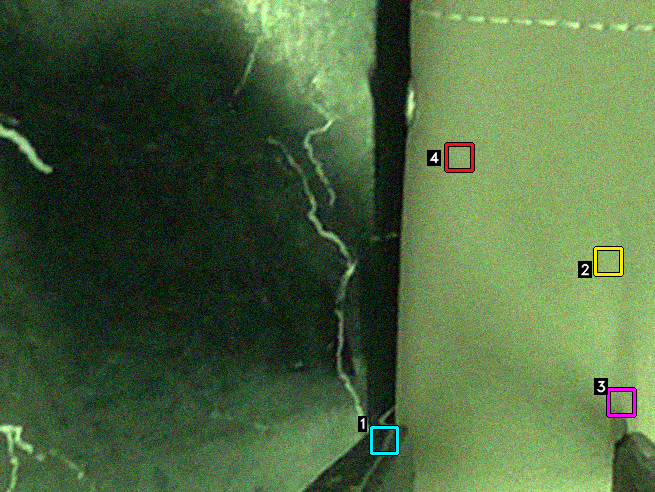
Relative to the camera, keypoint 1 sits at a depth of 5.4 inches.
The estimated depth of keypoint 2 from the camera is 5.2 inches.
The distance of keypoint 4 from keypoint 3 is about 1.7 inches.
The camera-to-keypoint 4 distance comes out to 5.2 inches.
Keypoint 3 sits 5.5 inches from the camera.
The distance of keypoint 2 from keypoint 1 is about 1.6 inches.
